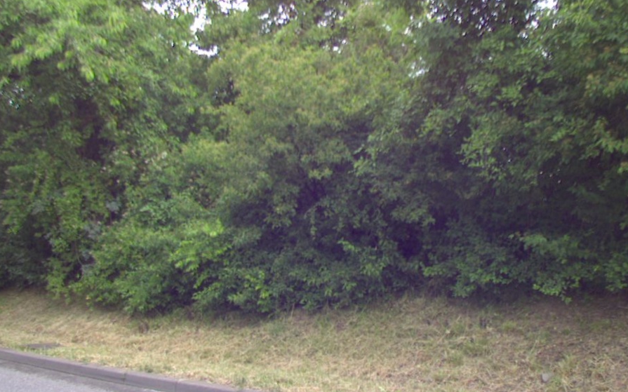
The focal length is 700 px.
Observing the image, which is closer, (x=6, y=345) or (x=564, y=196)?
(x=564, y=196)

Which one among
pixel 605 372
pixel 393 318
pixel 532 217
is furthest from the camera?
pixel 393 318

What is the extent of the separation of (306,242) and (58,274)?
6.16m

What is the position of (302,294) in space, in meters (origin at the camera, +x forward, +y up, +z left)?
(9.78, -1.35, 0.17)

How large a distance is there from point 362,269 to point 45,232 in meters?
7.50

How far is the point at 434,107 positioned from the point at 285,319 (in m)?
3.44

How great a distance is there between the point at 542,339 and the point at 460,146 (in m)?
2.37

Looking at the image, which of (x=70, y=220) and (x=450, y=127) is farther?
(x=70, y=220)

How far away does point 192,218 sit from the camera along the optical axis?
456 inches

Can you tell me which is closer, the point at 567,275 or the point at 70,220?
the point at 567,275

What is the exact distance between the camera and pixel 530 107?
7.35 meters

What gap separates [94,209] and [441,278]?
7.25m

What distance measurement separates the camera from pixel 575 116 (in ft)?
22.4

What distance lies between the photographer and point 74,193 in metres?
12.9

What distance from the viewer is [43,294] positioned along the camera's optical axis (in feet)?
51.2

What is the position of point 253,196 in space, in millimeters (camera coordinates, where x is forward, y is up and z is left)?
(11043, -16, 959)

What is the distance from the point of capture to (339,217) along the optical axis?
904 cm

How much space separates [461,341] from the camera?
7683mm

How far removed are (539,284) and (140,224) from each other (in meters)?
7.35

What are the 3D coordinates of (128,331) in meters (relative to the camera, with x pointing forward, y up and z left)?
(11.42, -2.18, 3.08)

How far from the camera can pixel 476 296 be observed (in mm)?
8252

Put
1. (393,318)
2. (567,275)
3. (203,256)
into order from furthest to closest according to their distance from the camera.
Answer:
(203,256)
(393,318)
(567,275)

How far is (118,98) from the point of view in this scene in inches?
514
